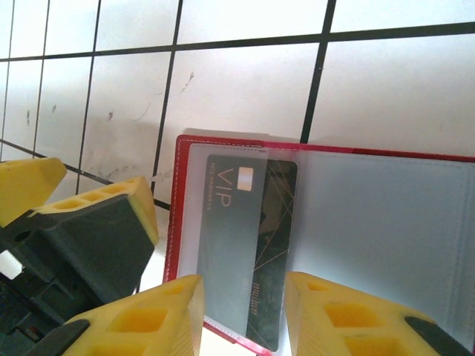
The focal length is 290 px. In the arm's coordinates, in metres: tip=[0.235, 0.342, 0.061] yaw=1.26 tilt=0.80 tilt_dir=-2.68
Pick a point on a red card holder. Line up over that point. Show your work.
Red card holder: pixel (178, 223)
Going straight down, the gripper lands at: (302, 264)
Error right in the picture ≈ -0.077 m
Error up in the picture ≈ 0.017 m
Picture right, in the arm's axes = (cos(yaw), sin(yaw)) = (cos(1.26), sin(1.26)) = (0.306, 0.952)
Picture up, in the arm's axes = (-sin(yaw), cos(yaw)) = (-0.952, 0.306)
Move = error right × picture right + error up × picture up = -0.077 × (0.306, 0.952) + 0.017 × (-0.952, 0.306) = (-0.040, -0.068) m
Goal = tip + move = (0.235, 0.342) + (-0.040, -0.068) = (0.195, 0.274) m
Distance to move = √((-0.040)² + (-0.068)²) = 0.079 m
Lined up before the move (within 0.02 m)? 0.079 ≥ 0.02, so no
